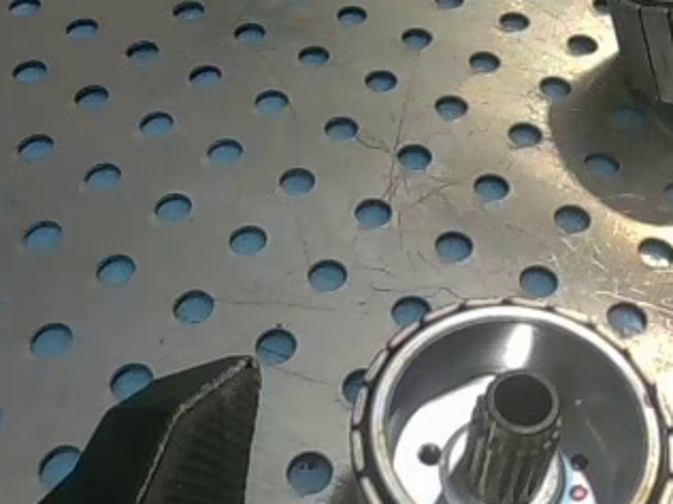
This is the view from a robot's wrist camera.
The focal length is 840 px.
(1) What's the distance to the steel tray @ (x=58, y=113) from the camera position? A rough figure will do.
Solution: 6 inches.
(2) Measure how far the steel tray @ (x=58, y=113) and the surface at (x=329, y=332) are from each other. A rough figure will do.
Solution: 3 inches.
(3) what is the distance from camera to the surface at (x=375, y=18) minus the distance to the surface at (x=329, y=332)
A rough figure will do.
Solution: 2 inches.
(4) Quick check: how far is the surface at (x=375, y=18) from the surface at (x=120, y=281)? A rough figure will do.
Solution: 3 inches.
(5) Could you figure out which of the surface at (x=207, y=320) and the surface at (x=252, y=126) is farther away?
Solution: The surface at (x=252, y=126).
